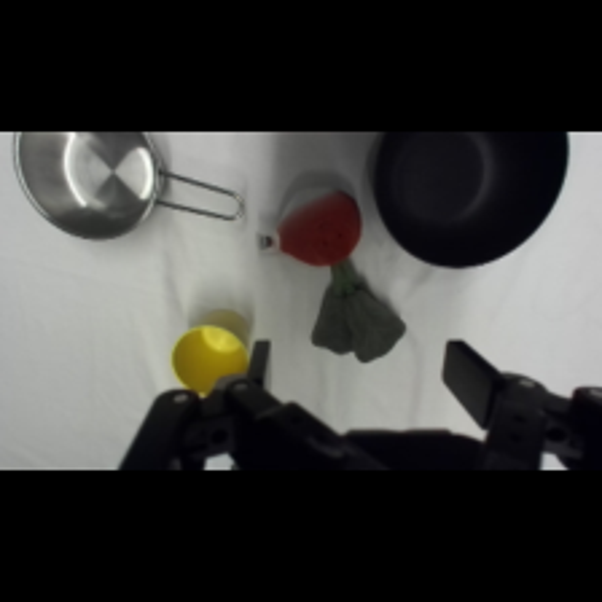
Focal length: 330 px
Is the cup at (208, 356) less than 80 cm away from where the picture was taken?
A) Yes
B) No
A
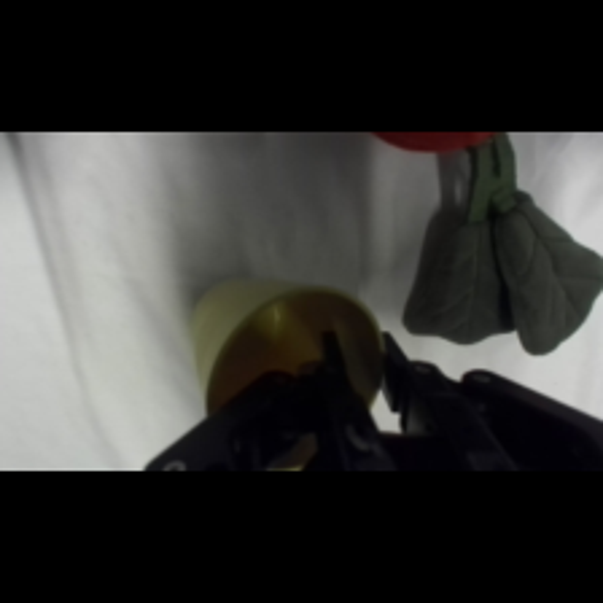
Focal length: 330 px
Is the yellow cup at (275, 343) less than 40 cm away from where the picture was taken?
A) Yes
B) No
A
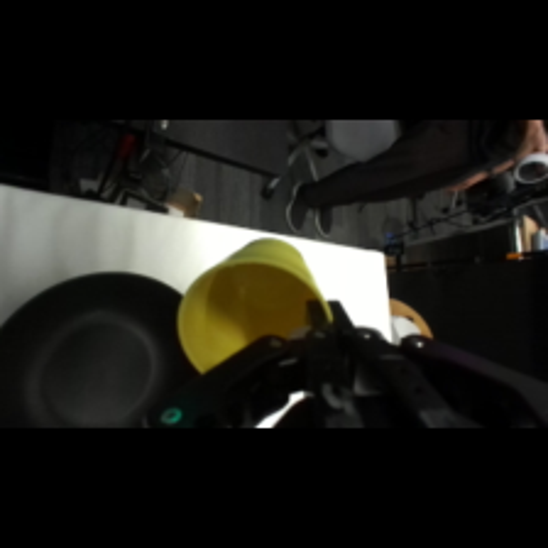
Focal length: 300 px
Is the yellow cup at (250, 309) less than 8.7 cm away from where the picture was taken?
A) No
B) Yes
A
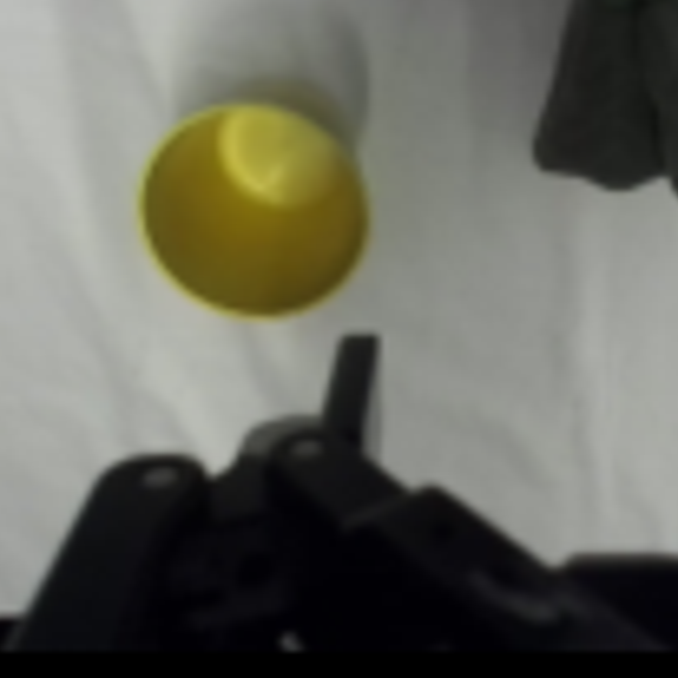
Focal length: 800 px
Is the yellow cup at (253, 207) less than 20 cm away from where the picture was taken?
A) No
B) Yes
A
